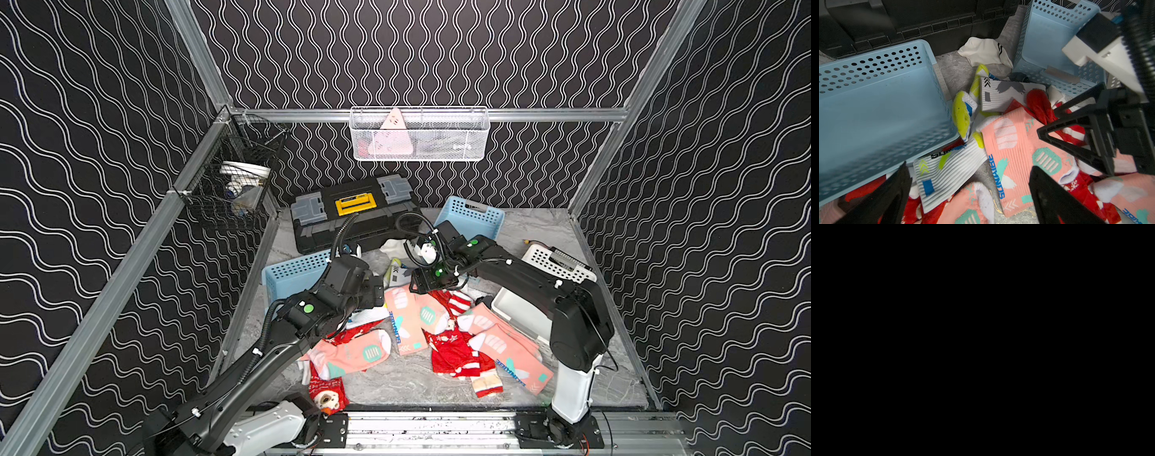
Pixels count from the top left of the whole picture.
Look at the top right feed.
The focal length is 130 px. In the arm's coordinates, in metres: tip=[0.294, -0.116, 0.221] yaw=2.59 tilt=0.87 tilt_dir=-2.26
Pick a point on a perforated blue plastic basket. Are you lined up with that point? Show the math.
Perforated blue plastic basket: at (866, 110)
Where the gripper would land if lowered vertically: (957, 164)
Gap right in the picture ≈ -0.207 m
Gap up in the picture ≈ 0.105 m
Picture right, in the arm's axes = (cos(yaw), sin(yaw)) = (cos(2.59), sin(2.59)) = (-0.852, 0.524)
Picture up, in the arm's axes = (-sin(yaw), cos(yaw)) = (-0.524, -0.852)
Move = gap right × picture right + gap up × picture up = -0.207 × (-0.852, 0.524) + 0.105 × (-0.524, -0.852) = (0.121, -0.198) m
Goal = tip + move = (0.294, -0.116) + (0.121, -0.198) = (0.415, -0.314) m
Length of the move = √(0.121² + (-0.198)²) = 0.232 m
Lined up (within 0.02 m)? 0.232 ≥ 0.02, so no
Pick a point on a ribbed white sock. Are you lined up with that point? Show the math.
Ribbed white sock: at (948, 172)
Where the gripper would land if lowered vertically: (957, 164)
Gap right in the picture ≈ -0.017 m
Gap up in the picture ≈ -0.011 m
Picture right, in the arm's axes = (cos(yaw), sin(yaw)) = (cos(2.59), sin(2.59)) = (-0.852, 0.524)
Picture up, in the arm's axes = (-sin(yaw), cos(yaw)) = (-0.524, -0.852)
Move = gap right × picture right + gap up × picture up = -0.017 × (-0.852, 0.524) + (-0.011) × (-0.524, -0.852) = (0.020, 0.000) m
Goal = tip + move = (0.294, -0.116) + (0.020, 0.000) = (0.314, -0.116) m
Length of the move = √(0.020² + 0.000²) = 0.02000 m
Lined up (within 0.02 m)? 0.02000 ≥ 0.02, so no
